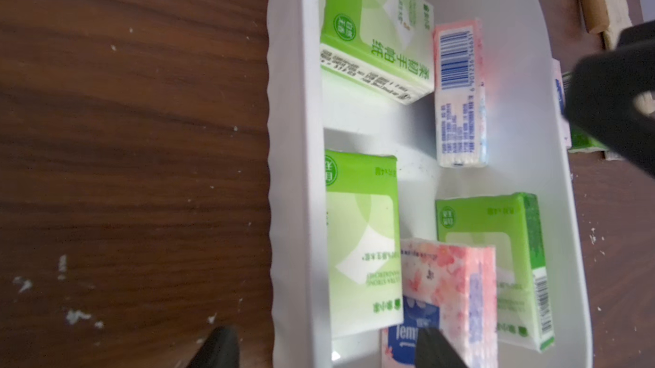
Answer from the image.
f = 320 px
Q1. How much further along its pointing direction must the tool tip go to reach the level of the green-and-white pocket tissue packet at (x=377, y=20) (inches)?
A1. 4 inches

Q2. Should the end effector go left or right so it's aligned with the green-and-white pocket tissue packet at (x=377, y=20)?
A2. right

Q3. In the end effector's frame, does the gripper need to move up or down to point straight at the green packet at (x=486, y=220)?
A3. down

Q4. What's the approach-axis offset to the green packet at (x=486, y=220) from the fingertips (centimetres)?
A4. 8 centimetres

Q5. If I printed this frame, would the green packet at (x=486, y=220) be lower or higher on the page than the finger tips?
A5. higher

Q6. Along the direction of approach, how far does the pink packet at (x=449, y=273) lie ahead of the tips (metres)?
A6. 0.04 metres

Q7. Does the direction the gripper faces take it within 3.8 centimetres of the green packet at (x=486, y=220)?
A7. no

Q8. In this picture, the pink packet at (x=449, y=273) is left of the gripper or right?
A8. right

